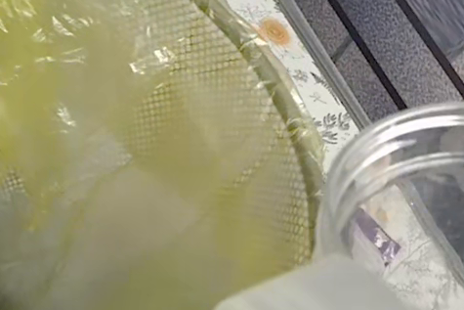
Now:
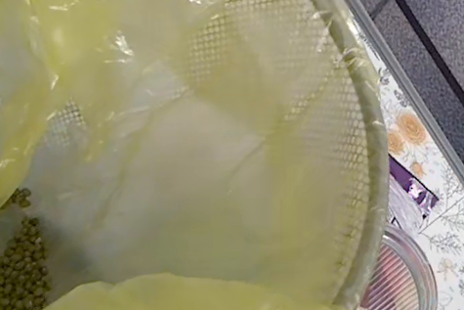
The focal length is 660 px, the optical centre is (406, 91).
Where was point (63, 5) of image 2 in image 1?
[2, 80]
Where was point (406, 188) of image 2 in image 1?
[371, 237]
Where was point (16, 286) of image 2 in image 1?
out of view
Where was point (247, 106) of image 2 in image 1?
[192, 174]
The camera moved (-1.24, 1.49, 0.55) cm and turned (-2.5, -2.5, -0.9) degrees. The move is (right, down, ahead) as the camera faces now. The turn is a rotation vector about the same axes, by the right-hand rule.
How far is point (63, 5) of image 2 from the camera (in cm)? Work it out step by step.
Match in image 1: (2, 80)
Lens distortion: small, but non-square pixels can throw off triangulation
Depth ≈ 27.9 cm
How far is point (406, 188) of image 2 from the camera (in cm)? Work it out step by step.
Match in image 1: (371, 237)
Lens distortion: small, but non-square pixels can throw off triangulation
Depth ≈ 63.8 cm
